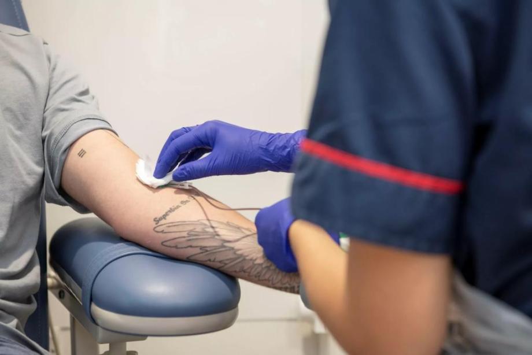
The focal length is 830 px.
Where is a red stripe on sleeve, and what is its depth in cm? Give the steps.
Position in the image: (381, 169)
Opposite edges: (300, 145), (460, 191)
Span in pixels = √((460 − 300)² + (191 − 145)²) = 166 px
True span ≈ 15.5 cm
Distance from the camera = focal length × true span ÷ span in pixels = 830 × 15.5 ÷ 166 = 77.5 cm
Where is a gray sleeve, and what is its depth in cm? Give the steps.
Position in the image: (65, 124)
Opposite edges: (59, 203), (69, 67)
Span in pixels = √((69 − 59)² + (203 − 67)²) = 136 px
True span ≈ 22.8 cm
Distance from the camera = focal length × true span ÷ span in pixels = 830 × 22.8 ÷ 136 = 139.1 cm
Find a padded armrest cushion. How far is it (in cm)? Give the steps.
Position in the image: (136, 277)
Opposite edges: (50, 249), (237, 306)
Span in pixels = √((237 − 50)² + (306 − 249)²) = 195 px
True span ≈ 28.4 cm
Distance from the camera = focal length × true span ÷ span in pixels = 830 × 28.4 ÷ 195 = 120.9 cm
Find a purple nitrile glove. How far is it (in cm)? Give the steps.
Position in the image: (226, 151)
Opposite edges: (159, 155), (298, 147)
Span in pixels = √((298 − 159)² + (155 − 147)²) = 139 px
True span ≈ 23.2 cm
Distance from the camera = focal length × true span ÷ span in pixels = 830 × 23.2 ÷ 139 = 138.5 cm
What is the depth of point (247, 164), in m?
1.389
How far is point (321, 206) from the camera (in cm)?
79.3
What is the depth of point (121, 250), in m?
1.245
